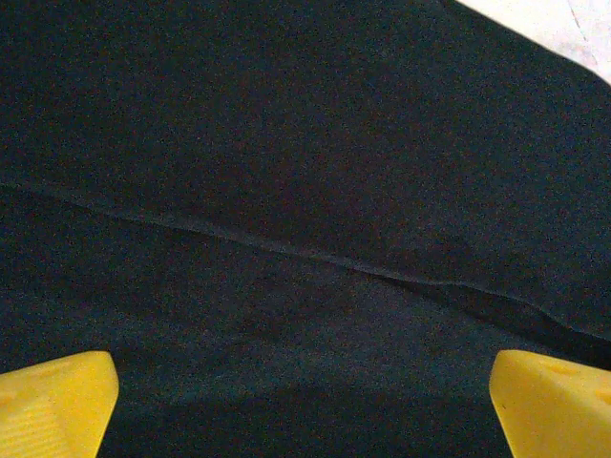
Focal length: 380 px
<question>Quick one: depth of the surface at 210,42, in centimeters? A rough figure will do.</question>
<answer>13 centimeters</answer>
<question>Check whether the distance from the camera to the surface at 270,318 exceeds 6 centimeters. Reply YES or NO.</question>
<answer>YES</answer>
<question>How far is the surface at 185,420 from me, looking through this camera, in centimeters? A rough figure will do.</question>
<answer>14 centimeters</answer>
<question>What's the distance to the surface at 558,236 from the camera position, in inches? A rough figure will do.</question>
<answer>8 inches</answer>
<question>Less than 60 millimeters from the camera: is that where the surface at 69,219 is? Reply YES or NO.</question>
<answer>NO</answer>
